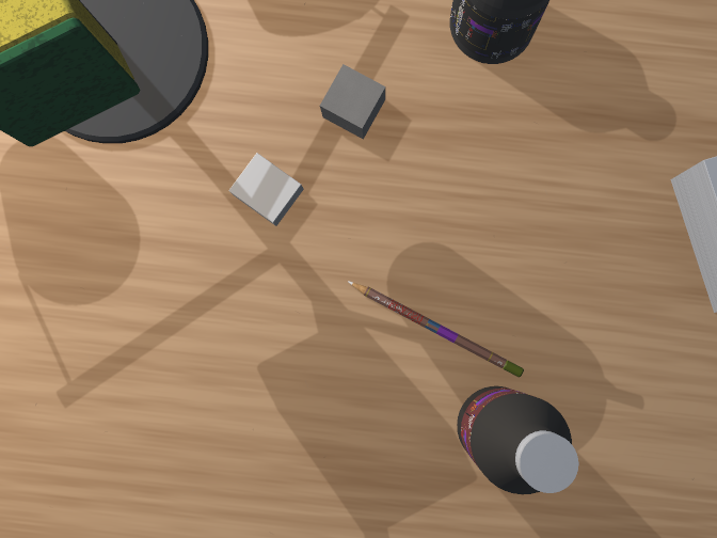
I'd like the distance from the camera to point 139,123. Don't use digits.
seven hundred nineteen millimetres
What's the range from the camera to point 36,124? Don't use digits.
four hundred seventy-six millimetres
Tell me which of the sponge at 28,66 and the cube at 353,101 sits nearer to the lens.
the sponge
